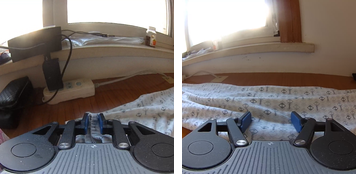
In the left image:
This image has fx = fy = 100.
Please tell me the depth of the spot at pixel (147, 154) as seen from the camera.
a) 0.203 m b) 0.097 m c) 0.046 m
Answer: c
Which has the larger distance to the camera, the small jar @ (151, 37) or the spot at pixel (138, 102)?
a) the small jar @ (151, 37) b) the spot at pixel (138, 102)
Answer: a
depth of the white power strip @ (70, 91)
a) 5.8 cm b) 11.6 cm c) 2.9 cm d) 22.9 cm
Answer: d
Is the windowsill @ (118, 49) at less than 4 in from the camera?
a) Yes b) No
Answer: b
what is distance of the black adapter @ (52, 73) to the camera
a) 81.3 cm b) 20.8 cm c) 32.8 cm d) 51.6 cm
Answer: b
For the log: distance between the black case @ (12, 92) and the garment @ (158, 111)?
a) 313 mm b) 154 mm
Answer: a
